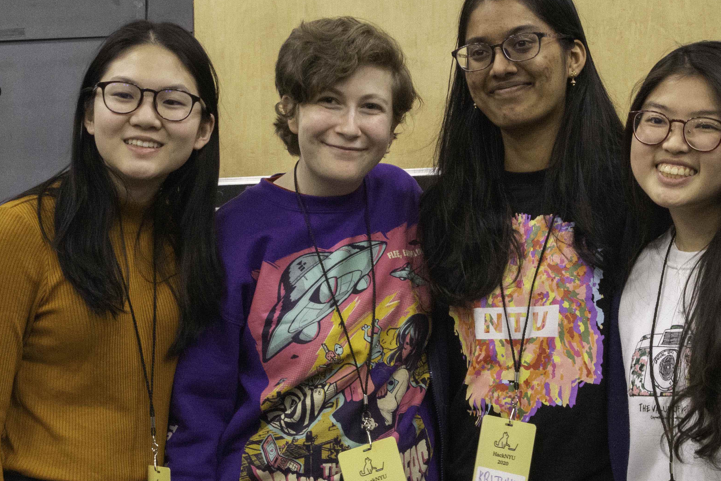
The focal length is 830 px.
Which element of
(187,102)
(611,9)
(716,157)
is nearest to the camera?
(716,157)

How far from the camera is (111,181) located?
151 centimetres

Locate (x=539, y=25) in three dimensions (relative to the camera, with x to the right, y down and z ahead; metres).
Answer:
(0.34, -0.40, 1.57)

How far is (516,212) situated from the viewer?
5.23 feet

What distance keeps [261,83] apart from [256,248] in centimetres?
109

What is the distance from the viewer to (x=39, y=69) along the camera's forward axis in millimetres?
2664

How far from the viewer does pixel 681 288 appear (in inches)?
52.3

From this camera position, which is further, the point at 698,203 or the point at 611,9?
the point at 611,9

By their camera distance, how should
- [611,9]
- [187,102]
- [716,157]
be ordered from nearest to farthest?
[716,157]
[187,102]
[611,9]

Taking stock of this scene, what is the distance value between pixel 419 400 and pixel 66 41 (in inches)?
70.0

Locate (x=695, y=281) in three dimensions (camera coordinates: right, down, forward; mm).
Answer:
(539, 65, 1302)

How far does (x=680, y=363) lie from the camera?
4.16 ft

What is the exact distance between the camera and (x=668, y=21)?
90.0 inches

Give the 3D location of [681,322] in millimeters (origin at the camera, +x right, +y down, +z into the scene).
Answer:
(516, 132, 1299)

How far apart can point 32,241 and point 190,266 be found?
0.86 feet

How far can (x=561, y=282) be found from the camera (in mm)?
1499

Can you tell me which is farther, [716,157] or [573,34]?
[573,34]

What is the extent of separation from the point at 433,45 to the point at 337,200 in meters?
1.01

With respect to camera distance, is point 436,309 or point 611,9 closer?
point 436,309

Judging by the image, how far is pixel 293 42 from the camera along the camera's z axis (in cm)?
156

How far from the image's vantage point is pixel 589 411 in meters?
1.42

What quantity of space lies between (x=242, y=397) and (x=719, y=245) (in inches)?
34.2

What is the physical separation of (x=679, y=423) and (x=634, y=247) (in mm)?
351
